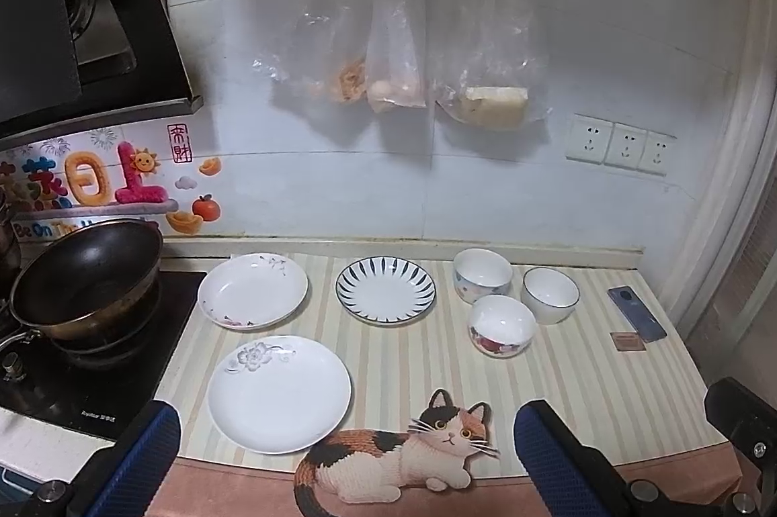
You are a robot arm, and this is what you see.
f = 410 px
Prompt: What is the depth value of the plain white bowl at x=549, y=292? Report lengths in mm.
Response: 729 millimeters

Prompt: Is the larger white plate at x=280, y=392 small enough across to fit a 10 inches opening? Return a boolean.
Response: True

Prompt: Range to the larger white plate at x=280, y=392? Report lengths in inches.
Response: 24.0 inches

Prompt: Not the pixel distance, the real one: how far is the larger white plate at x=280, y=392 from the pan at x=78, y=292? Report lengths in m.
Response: 0.459 meters

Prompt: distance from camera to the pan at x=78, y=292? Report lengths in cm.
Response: 69.1 centimeters

